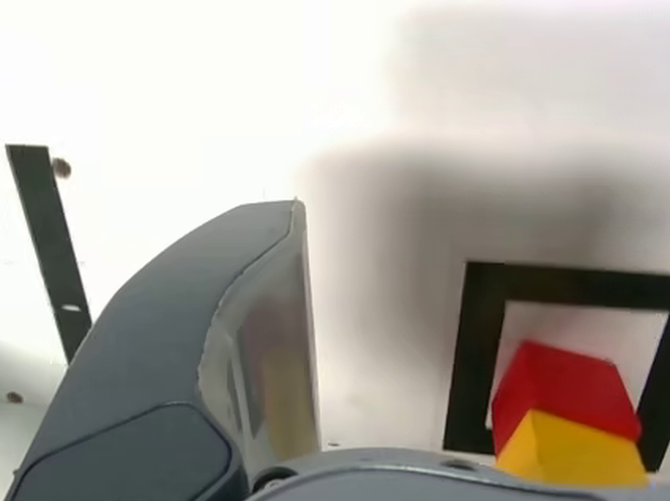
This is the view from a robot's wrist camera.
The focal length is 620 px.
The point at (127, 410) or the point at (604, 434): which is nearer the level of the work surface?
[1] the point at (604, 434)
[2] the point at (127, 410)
1
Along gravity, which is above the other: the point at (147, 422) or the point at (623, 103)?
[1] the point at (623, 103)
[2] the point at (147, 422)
2
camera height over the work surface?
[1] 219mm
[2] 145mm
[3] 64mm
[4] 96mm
1
